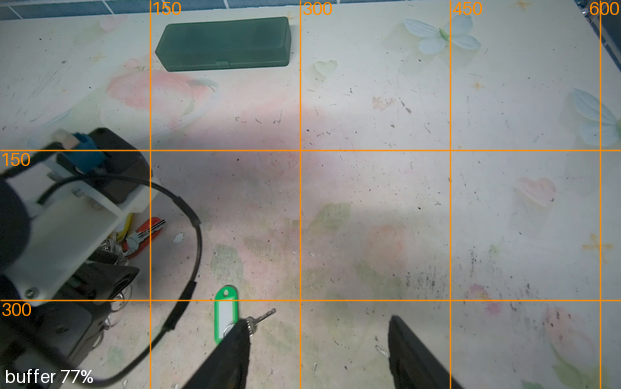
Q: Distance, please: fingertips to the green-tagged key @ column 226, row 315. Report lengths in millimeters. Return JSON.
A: {"result_mm": 147}
